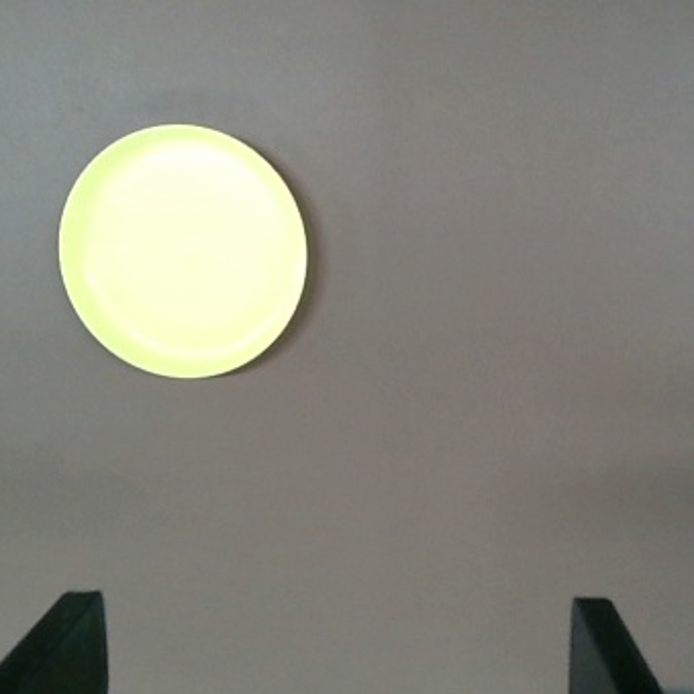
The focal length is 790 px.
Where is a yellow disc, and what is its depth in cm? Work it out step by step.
Pixel: (182, 243)
Edge pixels: (182, 125), (182, 376)
Size in pixels = 376 - 125 = 251 px
Actual size: about 18.5 cm
Depth = focal length * actual size / size in pixels = 790 * 18.5 / 251 = 58.2 cm
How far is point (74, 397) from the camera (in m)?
0.612
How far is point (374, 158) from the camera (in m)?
0.574
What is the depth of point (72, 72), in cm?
57.9
